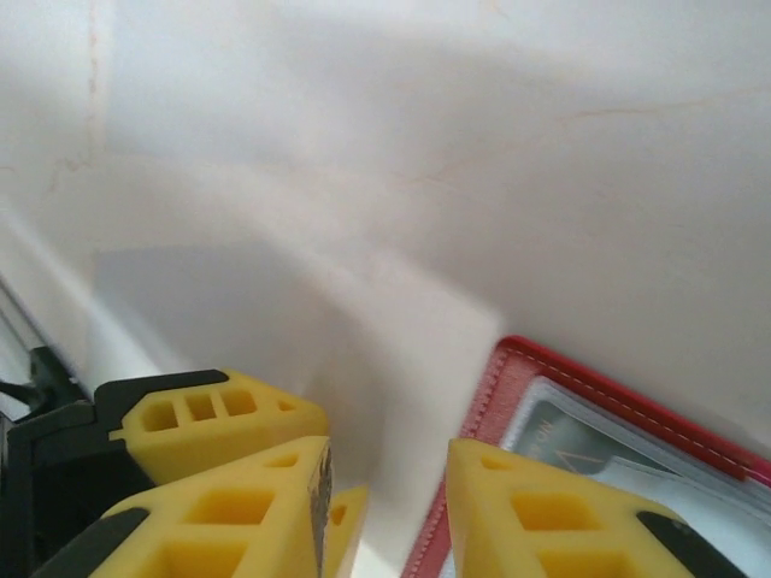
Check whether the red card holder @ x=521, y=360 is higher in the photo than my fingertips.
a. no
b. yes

b

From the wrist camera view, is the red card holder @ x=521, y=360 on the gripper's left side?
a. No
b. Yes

a

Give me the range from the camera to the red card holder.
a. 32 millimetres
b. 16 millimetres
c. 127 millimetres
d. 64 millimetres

c

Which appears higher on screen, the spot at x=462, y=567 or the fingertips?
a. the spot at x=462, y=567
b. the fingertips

b

